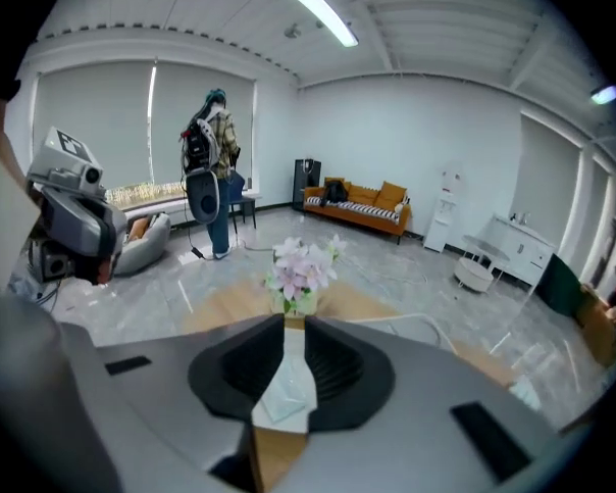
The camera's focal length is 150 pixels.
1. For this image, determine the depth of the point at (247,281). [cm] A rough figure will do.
50 cm, roughly.
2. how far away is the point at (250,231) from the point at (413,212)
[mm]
About 2625 mm.
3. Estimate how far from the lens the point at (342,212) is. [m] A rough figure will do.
It's about 2.36 m away.
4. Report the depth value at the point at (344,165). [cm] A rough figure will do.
269 cm, roughly.
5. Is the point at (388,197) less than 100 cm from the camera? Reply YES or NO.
NO
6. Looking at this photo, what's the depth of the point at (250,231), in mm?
I'd say 2105 mm.
